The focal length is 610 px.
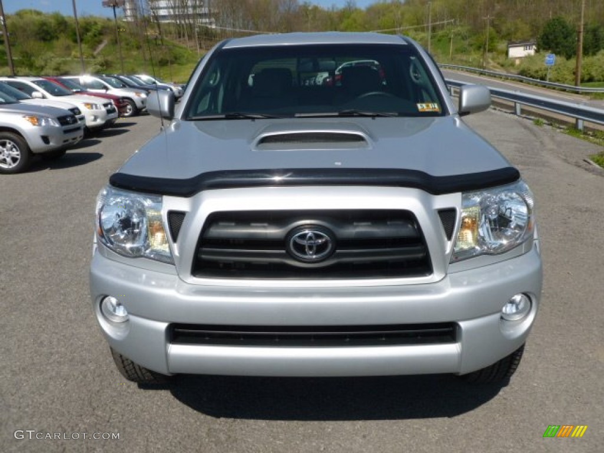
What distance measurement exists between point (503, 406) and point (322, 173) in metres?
1.54

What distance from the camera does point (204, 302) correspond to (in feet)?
7.84

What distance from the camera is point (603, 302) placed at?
4.24m

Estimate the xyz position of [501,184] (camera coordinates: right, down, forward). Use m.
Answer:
(0.85, -0.18, 2.59)

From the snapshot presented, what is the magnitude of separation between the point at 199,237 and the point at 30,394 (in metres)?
1.48

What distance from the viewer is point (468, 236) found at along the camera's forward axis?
251 cm

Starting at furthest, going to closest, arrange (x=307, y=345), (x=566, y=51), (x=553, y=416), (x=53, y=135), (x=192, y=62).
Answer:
(x=566, y=51) → (x=192, y=62) → (x=53, y=135) → (x=553, y=416) → (x=307, y=345)

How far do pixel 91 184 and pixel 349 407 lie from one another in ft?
24.0

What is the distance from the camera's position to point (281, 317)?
2381mm

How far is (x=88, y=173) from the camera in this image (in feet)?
33.9

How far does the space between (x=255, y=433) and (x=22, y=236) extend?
450cm

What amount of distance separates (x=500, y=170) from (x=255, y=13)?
3220 inches

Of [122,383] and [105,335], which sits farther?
[122,383]

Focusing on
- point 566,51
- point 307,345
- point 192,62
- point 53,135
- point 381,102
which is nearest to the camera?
point 307,345

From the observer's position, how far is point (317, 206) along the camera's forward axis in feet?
7.78

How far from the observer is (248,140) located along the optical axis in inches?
120

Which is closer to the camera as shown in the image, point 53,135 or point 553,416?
point 553,416

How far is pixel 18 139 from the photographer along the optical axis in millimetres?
10531

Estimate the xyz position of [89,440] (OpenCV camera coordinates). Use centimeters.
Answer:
(-97, 98, 276)

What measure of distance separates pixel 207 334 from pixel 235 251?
0.36 meters

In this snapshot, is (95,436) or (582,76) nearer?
(95,436)

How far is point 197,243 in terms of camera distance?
244cm

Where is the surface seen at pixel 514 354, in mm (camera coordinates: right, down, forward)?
(1033, 625, 2947)
